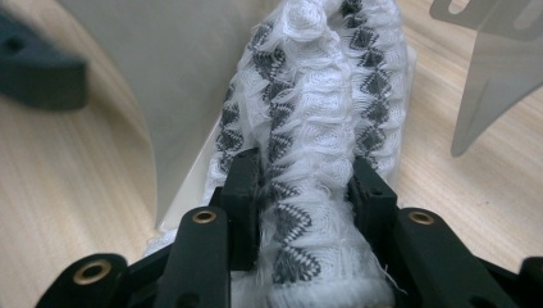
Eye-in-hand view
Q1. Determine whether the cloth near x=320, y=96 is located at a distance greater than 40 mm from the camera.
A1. yes

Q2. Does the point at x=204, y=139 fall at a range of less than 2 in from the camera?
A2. no

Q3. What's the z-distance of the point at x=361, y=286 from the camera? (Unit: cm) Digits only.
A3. 6.1

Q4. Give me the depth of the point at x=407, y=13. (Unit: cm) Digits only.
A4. 16.5

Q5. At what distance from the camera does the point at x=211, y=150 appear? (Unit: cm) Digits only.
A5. 10.8

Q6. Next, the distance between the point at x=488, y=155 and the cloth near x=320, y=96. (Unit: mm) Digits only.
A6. 92

